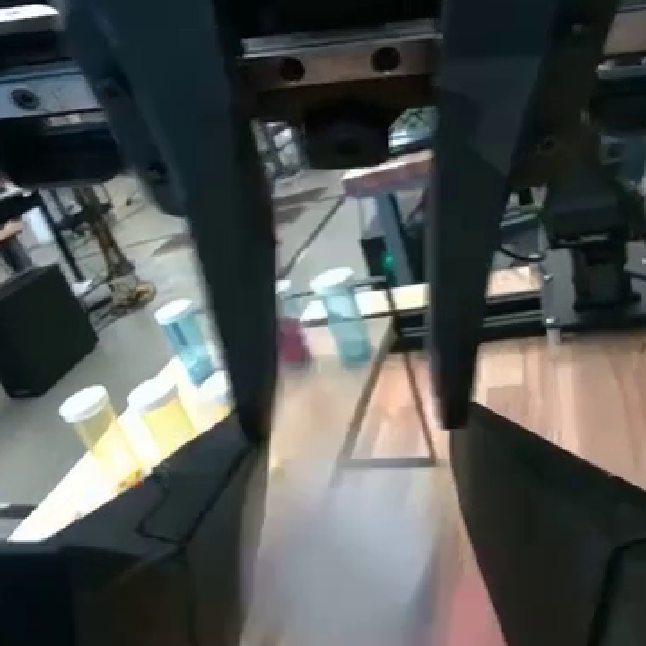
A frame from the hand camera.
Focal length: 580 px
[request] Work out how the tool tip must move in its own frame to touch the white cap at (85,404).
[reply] Left 6in / down 4in / forward 8in
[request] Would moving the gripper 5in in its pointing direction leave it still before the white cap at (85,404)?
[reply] Yes
